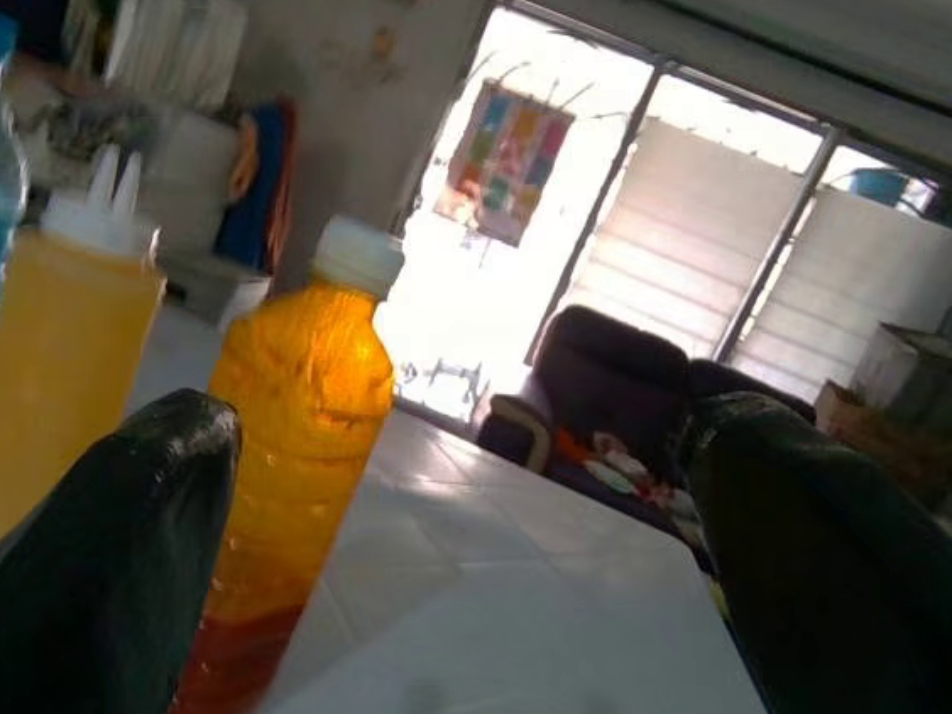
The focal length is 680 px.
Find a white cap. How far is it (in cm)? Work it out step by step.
Pixel: (361, 256)
Endpoints: (319, 240), (398, 274)
Size in pixels = sqrt((398 - 319)**2 + (274 - 240)**2) = 86 px
Real size ~ 2.8 cm
Depth = focal length * real size / size in pixels = 680 * 2.8 / 86 = 22.1 cm
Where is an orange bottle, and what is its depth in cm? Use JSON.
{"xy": [82, 293], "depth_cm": 21.6}
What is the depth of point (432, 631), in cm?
39.6
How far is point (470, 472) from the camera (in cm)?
67.0
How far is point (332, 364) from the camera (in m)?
0.22
